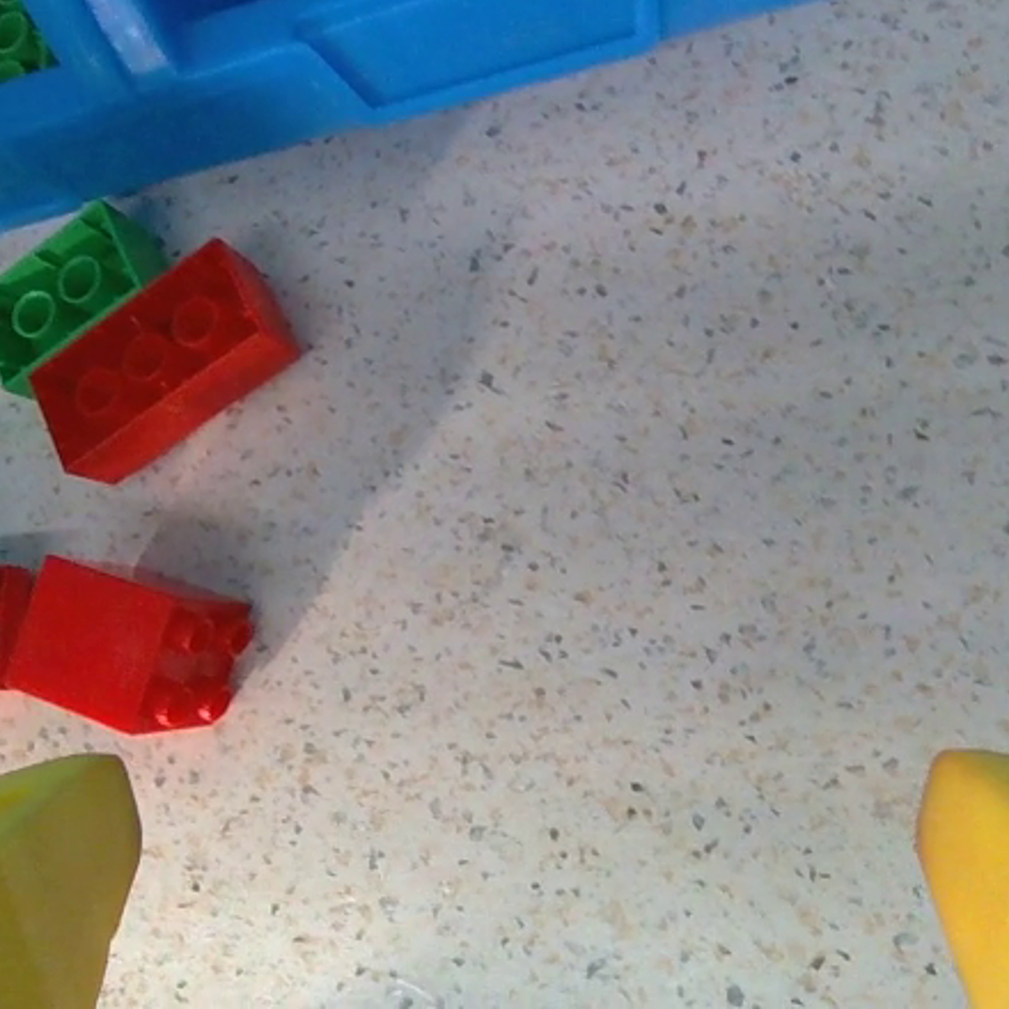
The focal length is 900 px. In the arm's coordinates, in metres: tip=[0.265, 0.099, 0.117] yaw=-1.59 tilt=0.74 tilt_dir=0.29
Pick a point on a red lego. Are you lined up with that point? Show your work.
Red lego: at (200, 338)
Going straight down, the gripper lands at: (660, 741)
Error right in the image ≈ -0.105 m
Error up in the image ≈ 0.096 m
Image right, in the arm's axes = (cos(yaw), sin(yaw)) = (cos(-1.59), sin(-1.59)) = (-0.019, -1.000)
Image up, in the arm's axes = (-sin(yaw), cos(yaw)) = (1.000, -0.019)
Move = error right × image right + error up × image up = -0.105 × (-0.019, -1.000) + 0.096 × (1.000, -0.019) = (0.098, 0.103) m
New position = tip + move = (0.265, 0.099) + (0.098, 0.103) = (0.363, 0.202) m
Length of the move = √(0.098² + 0.103²) = 0.142 m
Lined up (within 0.02 m)? 0.142 ≥ 0.02, so no
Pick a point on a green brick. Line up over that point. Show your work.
Green brick: at (104, 257)
Going straight down, the gripper lands at: (660, 741)
Error right in the image ≈ -0.142 m
Error up in the image ≈ 0.127 m
Image right, in the arm's axes = (cos(yaw), sin(yaw)) = (cos(-1.59), sin(-1.59)) = (-0.019, -1.000)
Image up, in the arm's axes = (-sin(yaw), cos(yaw)) = (1.000, -0.019)
Move = error right × image right + error up × image up = -0.142 × (-0.019, -1.000) + 0.127 × (1.000, -0.019) = (0.130, 0.140) m
New position = tip + move = (0.265, 0.099) + (0.130, 0.140) = (0.395, 0.239) m
Length of the move = √(0.130² + 0.140²) = 0.191 m
Lined up already (within 0.02 m)? 0.191 ≥ 0.02, so no
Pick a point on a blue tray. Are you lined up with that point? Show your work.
Blue tray: at (191, 33)
Going straight down, the gripper lands at: (660, 741)
Error right in the image ≈ -0.087 m
Error up in the image ≈ 0.152 m
Image right, in the arm's axes = (cos(yaw), sin(yaw)) = (cos(-1.59), sin(-1.59)) = (-0.019, -1.000)
Image up, in the arm's axes = (-sin(yaw), cos(yaw)) = (1.000, -0.019)
Move = error right × image right + error up × image up = -0.087 × (-0.019, -1.000) + 0.152 × (1.000, -0.019) = (0.154, 0.084) m
New position = tip + move = (0.265, 0.099) + (0.154, 0.084) = (0.419, 0.183) m
Length of the move = √(0.154² + 0.084²) = 0.175 m
Lined up (within 0.02 m)? 0.175 ≥ 0.02, so no
